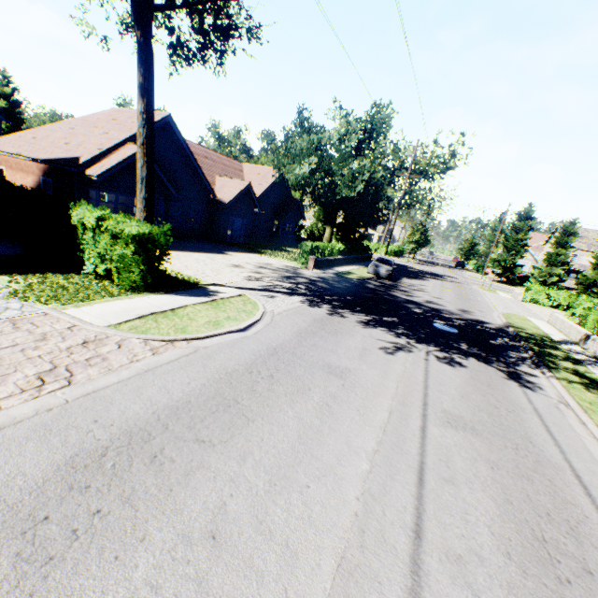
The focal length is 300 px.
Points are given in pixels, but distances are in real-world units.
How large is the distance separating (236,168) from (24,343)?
29.9 metres

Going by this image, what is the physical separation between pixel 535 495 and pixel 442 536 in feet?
7.35

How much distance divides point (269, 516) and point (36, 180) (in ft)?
72.0

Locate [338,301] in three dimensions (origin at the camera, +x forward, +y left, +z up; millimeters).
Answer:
(14234, -1891, -111)

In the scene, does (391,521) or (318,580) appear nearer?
(318,580)

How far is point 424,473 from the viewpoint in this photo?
4.71 m

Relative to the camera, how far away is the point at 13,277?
8727 millimetres

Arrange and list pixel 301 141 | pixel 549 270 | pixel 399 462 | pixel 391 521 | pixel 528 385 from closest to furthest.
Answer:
pixel 391 521, pixel 399 462, pixel 528 385, pixel 301 141, pixel 549 270

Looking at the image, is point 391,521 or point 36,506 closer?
point 36,506

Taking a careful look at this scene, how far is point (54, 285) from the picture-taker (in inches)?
342

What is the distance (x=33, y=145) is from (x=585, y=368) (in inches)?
1187

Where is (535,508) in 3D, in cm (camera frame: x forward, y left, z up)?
(450, -356, -315)

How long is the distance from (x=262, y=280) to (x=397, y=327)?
269 inches

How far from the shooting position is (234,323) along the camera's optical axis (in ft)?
28.6

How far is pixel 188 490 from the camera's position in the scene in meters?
3.63

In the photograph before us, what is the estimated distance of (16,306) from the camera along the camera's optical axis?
714 cm

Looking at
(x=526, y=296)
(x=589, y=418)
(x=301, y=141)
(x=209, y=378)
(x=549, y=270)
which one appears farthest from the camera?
(x=549, y=270)

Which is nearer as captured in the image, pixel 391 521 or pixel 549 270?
pixel 391 521

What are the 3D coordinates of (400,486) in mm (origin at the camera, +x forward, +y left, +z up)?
(4363, -1479, -2734)

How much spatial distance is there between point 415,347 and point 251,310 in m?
5.76

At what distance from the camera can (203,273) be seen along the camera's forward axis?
1403 cm

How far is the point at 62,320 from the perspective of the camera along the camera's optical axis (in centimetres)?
689

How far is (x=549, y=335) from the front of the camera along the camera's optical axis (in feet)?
54.1
